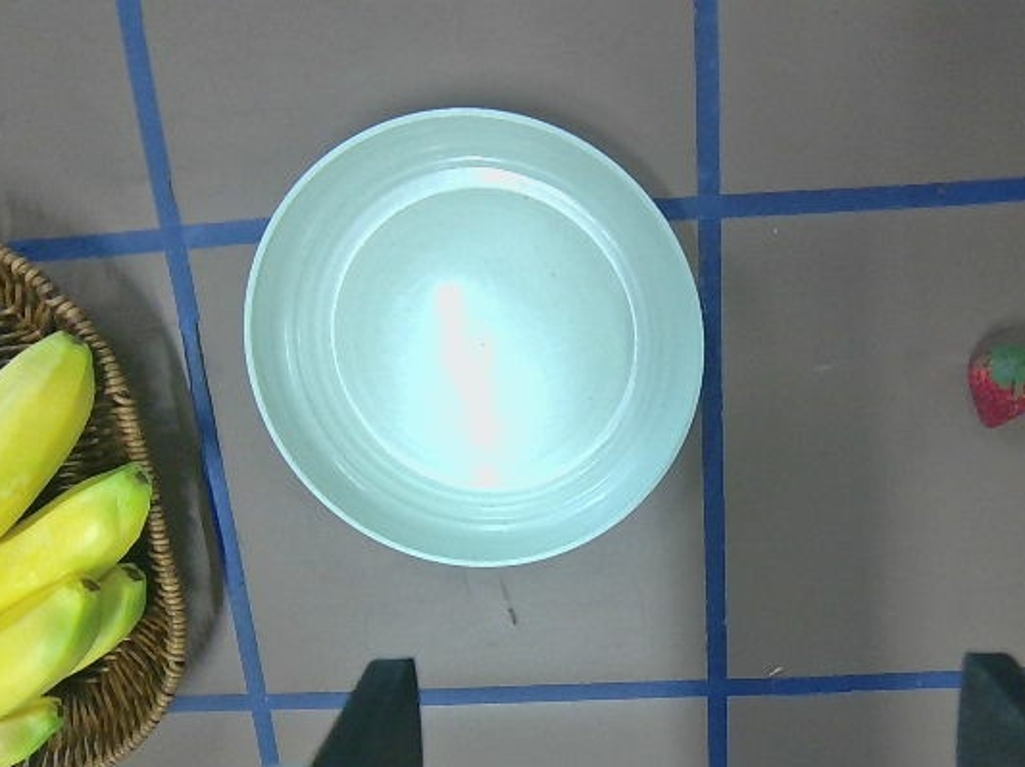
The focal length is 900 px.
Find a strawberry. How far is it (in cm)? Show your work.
Location: (1006, 375)
Edges: (997, 347), (1020, 414)
Span in the image = sqrt((1020 - 997)**2 + (414 - 347)**2) = 71 px
Real span ~ 3.0 cm
Depth = focal length * real span / span in the image = 900 * 3.0 / 71 = 38.0 cm
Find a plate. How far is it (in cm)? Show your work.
Location: (474, 316)
Edges: (245, 337), (702, 337)
Span in the image = 702 - 245 = 457 px
Real span ~ 19.4 cm
Depth = focal length * real span / span in the image = 900 * 19.4 / 457 = 38.2 cm
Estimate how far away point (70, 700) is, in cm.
44.7
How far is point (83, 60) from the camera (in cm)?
37.7
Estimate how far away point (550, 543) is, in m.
0.409
